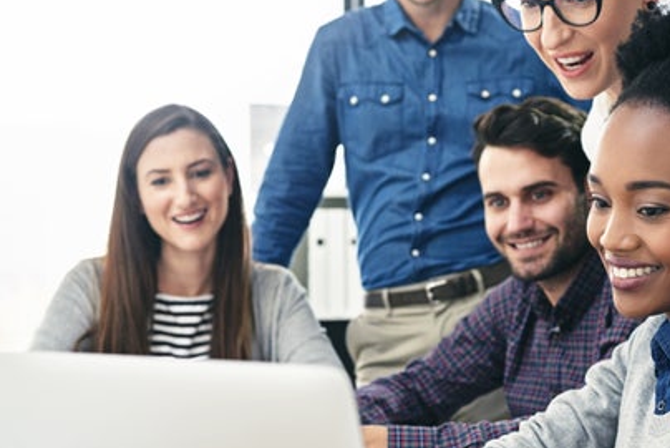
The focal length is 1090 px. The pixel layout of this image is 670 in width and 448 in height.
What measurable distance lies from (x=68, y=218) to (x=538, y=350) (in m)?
2.10

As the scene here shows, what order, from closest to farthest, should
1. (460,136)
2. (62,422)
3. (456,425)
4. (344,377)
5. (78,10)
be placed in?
(344,377) → (62,422) → (456,425) → (460,136) → (78,10)

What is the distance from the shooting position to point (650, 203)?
42.3 inches

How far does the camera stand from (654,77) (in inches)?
44.6

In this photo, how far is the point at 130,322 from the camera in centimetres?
214

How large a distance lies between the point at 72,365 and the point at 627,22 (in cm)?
116

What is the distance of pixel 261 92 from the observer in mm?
3618

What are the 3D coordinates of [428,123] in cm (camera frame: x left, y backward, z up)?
(-24, -282, 26)

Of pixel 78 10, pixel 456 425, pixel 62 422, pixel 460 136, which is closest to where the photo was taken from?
pixel 62 422

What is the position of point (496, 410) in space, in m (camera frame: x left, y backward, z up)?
(-0.33, -2.19, -0.38)

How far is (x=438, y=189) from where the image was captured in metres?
2.74

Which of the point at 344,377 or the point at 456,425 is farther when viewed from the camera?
the point at 456,425

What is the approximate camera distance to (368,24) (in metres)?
2.93

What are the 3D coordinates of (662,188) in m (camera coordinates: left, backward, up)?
(-0.32, -1.07, 0.04)

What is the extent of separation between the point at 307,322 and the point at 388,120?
81cm

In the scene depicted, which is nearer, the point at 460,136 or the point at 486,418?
the point at 486,418

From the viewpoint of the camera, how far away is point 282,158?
2858mm

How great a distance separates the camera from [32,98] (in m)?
3.54

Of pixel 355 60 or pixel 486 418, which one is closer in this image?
pixel 486 418

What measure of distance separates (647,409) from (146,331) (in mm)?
1250

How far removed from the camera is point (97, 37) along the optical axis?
11.7ft

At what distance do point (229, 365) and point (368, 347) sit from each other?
2045 millimetres

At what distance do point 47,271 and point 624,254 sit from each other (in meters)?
2.77
